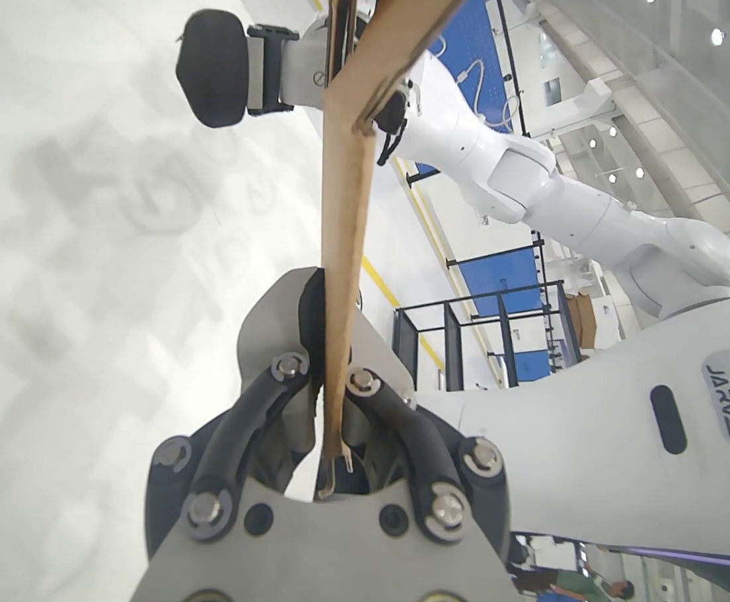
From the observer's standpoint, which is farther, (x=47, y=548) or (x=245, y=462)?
(x=47, y=548)

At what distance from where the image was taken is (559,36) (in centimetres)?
477.0

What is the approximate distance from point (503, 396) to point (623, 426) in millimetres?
178

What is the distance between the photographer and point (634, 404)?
0.366 metres

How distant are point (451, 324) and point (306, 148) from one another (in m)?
1.791

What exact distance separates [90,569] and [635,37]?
637.9cm

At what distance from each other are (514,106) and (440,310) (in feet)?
6.065

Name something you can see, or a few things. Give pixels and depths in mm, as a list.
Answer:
- carton (343, 221): 68 mm

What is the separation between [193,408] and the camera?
0.281 metres

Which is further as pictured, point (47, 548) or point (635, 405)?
point (635, 405)

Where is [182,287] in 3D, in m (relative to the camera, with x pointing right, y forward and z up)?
(-0.177, 0.290, 0.013)

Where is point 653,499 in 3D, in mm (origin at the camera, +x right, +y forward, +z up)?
(287, 317, -197)

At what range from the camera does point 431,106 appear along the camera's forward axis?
0.329 m

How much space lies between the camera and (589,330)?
1.761 meters

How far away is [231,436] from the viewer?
0.069m

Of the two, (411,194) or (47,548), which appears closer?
(47,548)

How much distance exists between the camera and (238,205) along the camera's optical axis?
0.377m

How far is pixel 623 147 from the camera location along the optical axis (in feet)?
14.980
